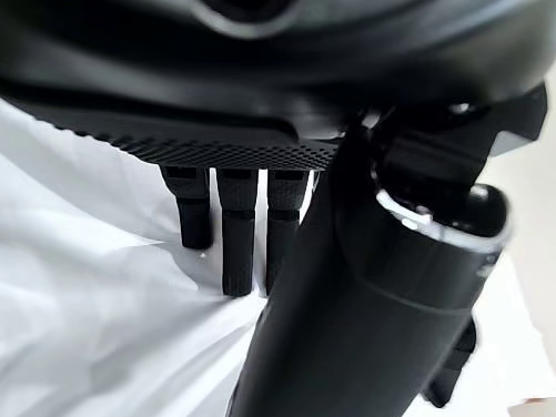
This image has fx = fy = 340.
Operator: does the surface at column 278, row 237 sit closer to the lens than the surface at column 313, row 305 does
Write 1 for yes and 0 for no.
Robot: 0
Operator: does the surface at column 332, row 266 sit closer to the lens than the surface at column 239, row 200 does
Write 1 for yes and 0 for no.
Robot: 1
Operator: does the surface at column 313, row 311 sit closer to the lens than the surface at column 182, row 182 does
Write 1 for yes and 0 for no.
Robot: 1
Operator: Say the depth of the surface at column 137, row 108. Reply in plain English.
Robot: It's roughly 61 millimetres from the lens.
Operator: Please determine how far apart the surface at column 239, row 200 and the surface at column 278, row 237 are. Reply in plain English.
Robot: Best guess: 25 millimetres.
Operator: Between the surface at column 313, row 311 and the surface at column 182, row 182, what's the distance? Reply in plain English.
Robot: Around 93 millimetres, point to point.
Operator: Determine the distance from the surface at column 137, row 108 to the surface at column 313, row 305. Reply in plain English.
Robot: About 49 millimetres.
